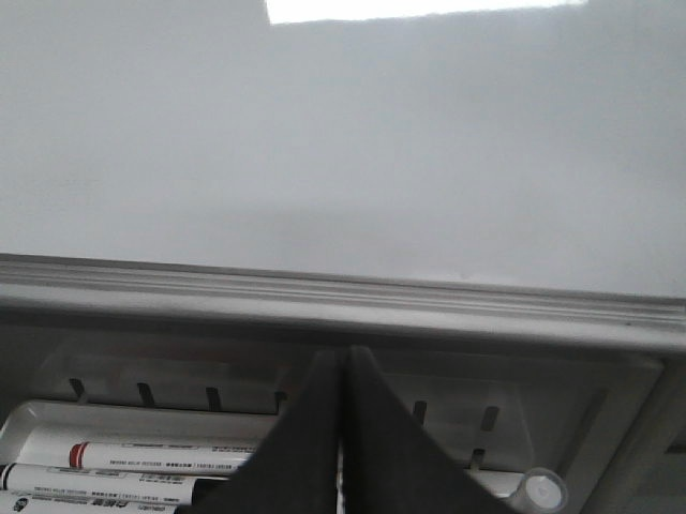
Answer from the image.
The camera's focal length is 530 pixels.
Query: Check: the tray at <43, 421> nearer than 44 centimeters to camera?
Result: Yes.
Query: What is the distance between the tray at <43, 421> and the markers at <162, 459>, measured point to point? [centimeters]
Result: 8.0 centimeters.
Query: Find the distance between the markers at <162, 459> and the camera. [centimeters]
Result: 29.8 centimeters.
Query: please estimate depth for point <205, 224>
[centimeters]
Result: 19.5 centimeters.
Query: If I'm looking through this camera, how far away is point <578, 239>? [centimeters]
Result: 19.3 centimeters.
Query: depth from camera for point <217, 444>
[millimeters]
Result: 305 millimeters.
